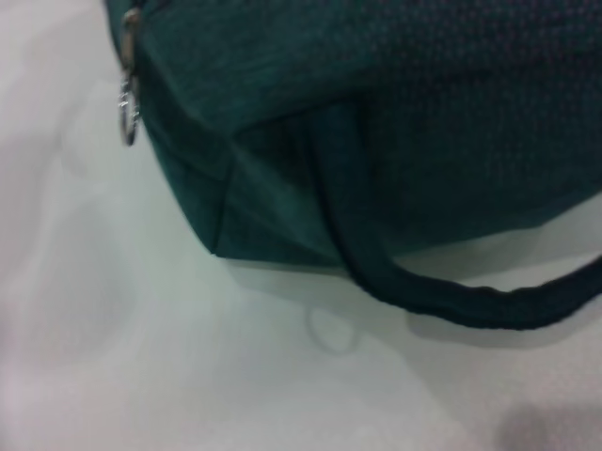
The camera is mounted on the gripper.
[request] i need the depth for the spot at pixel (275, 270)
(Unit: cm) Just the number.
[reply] 30.4
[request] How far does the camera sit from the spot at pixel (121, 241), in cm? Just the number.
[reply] 32.6
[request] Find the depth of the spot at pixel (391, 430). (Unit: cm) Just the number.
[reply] 25.3
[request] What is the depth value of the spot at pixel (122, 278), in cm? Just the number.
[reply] 31.2
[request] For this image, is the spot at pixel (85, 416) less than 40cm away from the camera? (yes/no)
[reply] yes
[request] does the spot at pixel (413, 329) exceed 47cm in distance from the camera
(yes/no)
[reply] no
